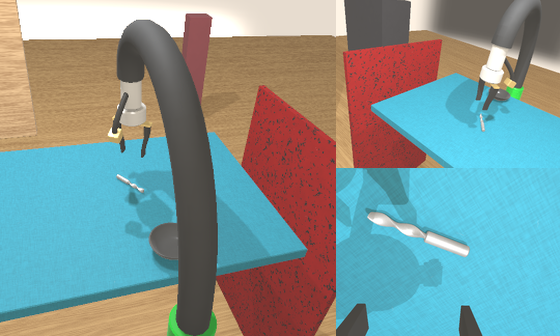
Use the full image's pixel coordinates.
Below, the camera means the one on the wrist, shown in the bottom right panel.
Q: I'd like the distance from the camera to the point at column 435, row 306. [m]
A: 0.211 m
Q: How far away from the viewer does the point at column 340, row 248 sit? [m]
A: 0.179 m
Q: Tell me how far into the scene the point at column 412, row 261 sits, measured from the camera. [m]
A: 0.188 m
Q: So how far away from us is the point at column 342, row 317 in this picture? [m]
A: 0.211 m
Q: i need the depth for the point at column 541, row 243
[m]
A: 0.187 m
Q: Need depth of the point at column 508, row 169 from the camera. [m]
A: 0.160 m
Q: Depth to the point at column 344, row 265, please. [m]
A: 0.186 m
